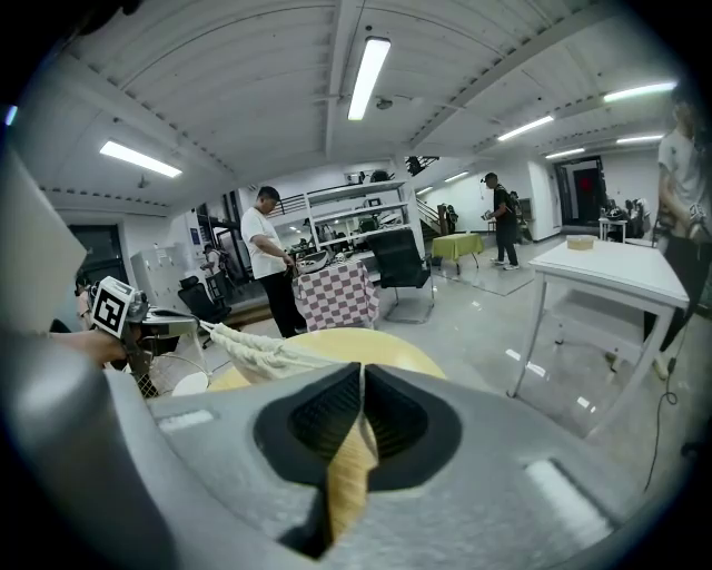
the depth at point <386, 157>? No need to be exact. Answer: 3.3 m.
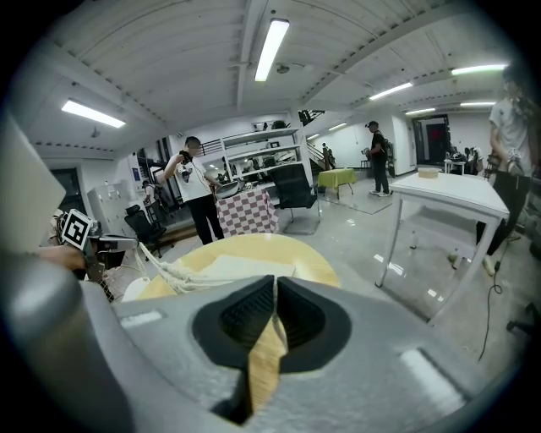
the depth at point <198, 116>? No need to be exact. Answer: 2.6 m.
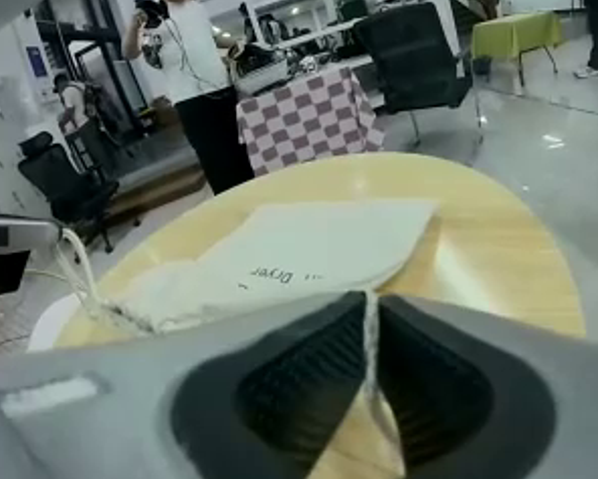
the depth at point <273, 138>? No need to be exact. Answer: 1.6 m.
